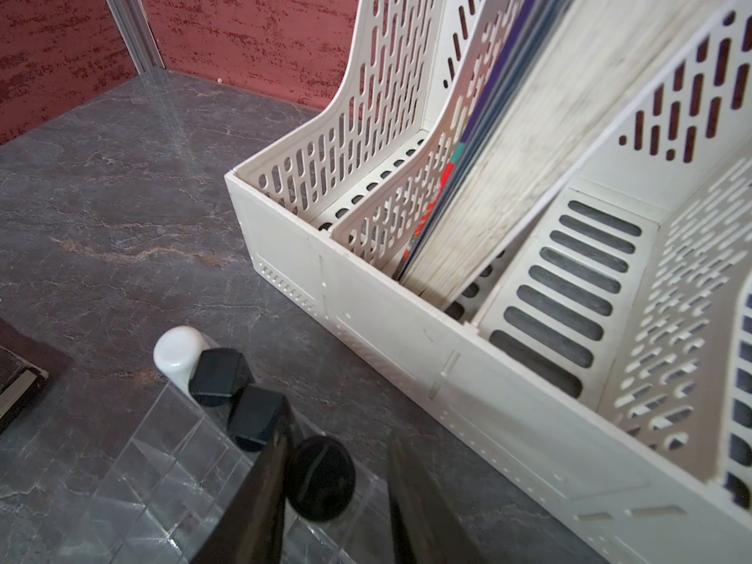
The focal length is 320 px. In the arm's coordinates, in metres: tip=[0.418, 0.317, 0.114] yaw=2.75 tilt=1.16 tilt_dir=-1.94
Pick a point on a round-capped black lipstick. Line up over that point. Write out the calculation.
Round-capped black lipstick: at (321, 478)
Spot straight below the gripper: (334, 456)
Gap right in the picture ≈ -0.004 m
Gap up in the picture ≈ -0.007 m
Picture right, in the arm's axes = (cos(yaw), sin(yaw)) = (cos(2.75), sin(2.75)) = (-0.924, 0.382)
Picture up, in the arm's axes = (-sin(yaw), cos(yaw)) = (-0.382, -0.924)
Move = gap right × picture right + gap up × picture up = -0.004 × (-0.924, 0.382) + (-0.007) × (-0.382, -0.924) = (0.006, 0.005) m
Goal = tip + move = (0.418, 0.317) + (0.006, 0.005) = (0.424, 0.322) m
Distance to move = √(0.006² + 0.005²) = 0.008 m
Lined up before the move (within 0.02 m)? 0.008 < 0.02, so yes
